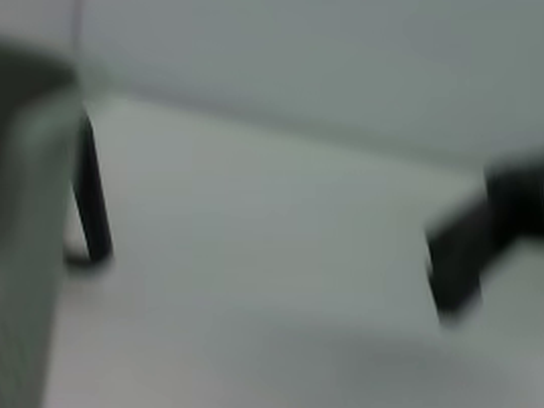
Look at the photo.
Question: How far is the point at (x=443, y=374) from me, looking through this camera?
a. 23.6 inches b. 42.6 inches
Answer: a

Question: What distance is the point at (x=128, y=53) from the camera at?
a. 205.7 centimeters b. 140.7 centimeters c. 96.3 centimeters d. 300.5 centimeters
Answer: c

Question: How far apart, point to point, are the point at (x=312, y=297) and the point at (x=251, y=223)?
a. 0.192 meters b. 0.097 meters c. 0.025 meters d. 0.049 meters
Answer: b

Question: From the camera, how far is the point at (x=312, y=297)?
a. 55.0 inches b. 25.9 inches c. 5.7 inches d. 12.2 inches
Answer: b

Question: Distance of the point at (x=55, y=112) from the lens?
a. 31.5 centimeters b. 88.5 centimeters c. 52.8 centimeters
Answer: a

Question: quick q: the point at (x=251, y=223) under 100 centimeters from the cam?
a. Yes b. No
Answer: a

